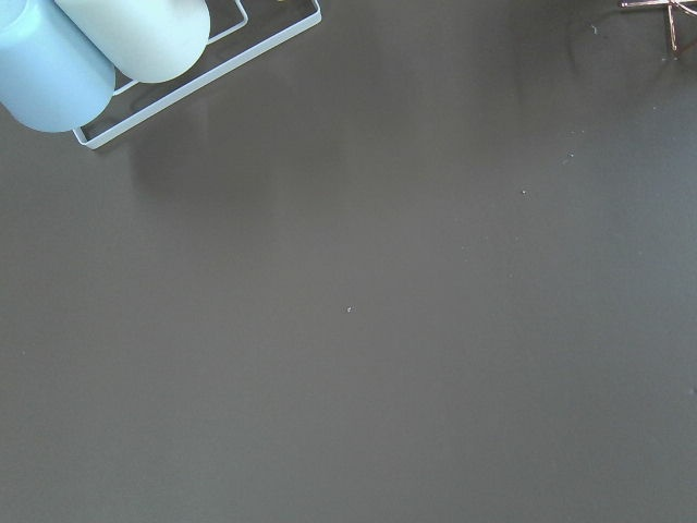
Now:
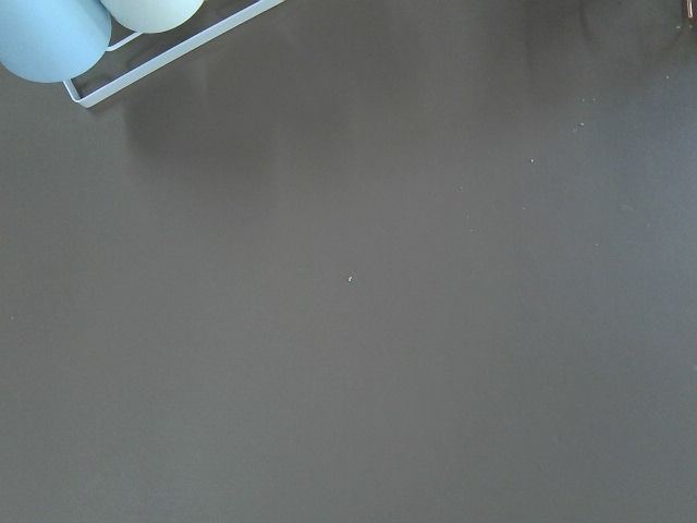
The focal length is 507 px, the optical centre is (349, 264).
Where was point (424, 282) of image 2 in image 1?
[421, 312]
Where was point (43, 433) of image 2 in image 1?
[53, 465]
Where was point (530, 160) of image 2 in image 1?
[522, 192]
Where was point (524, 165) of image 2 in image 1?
[516, 196]
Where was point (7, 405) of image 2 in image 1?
[18, 438]
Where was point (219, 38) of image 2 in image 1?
[219, 80]
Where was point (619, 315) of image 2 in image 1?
[613, 342]
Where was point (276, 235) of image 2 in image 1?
[276, 269]
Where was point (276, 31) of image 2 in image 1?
[273, 72]
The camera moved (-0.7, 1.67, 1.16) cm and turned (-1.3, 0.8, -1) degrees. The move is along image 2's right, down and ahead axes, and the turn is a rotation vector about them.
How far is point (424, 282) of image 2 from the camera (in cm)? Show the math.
In image 1: (421, 312)
Lens distortion: small
Without the rotation = (421, 312) rotated by (1.3, -0.8, 1) degrees = (413, 302)
Parallax in y = 302 - 282 = 20 px
Pixels from centre = 302 - 264 = 38 px
Depth = (focal length * move down - pixels from centre * move ahead) / parallax = (507 * 1.67 - 38 * 1.16) / 20 = (846.69 - 44.08) / 20 = 802.61 / 20 = 40.1 cm
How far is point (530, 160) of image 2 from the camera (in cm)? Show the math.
In image 1: (522, 192)
Lens distortion: small
Without the rotation = (522, 192) rotated by (1.3, -0.8, 1) degrees = (516, 184)
Parallax in y = 184 - 160 = 24 px
Pixels from centre = 184 - 264 = -80 px
Depth = (focal length * move down - pixels from centre * move ahead) / parallax = (507 * 1.67 - (-80) * 1.16) / 24 = (846.69 - (-92.8)) / 24 = 939.49 / 24 = 39.1 cm
